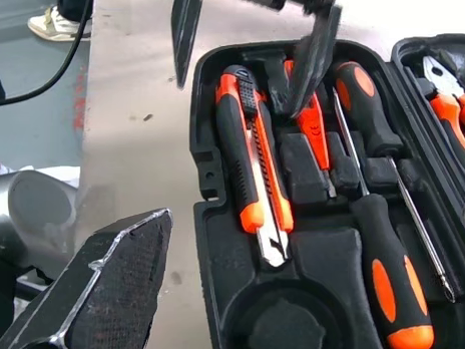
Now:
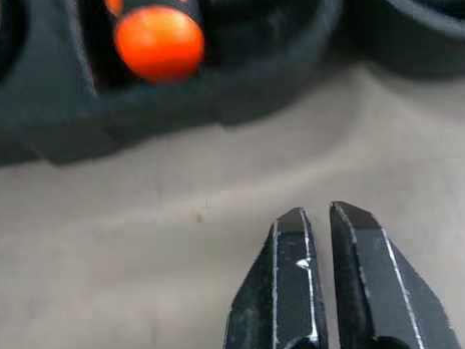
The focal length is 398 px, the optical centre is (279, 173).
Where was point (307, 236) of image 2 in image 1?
out of view
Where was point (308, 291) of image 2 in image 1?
out of view
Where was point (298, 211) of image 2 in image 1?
out of view
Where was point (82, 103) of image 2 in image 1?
out of view
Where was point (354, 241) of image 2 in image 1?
on the gripper
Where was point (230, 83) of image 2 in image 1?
out of view
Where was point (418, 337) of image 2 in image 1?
out of view
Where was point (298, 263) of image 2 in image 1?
out of view
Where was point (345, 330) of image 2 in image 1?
on the gripper
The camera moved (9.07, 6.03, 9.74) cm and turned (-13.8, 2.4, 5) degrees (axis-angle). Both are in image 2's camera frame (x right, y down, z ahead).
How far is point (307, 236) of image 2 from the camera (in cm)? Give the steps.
In image 1: out of view, so can't triangulate
Estimated depth ≈ 7.9 cm
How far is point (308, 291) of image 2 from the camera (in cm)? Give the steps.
In image 1: out of view, so can't triangulate
Estimated depth ≈ 6.5 cm
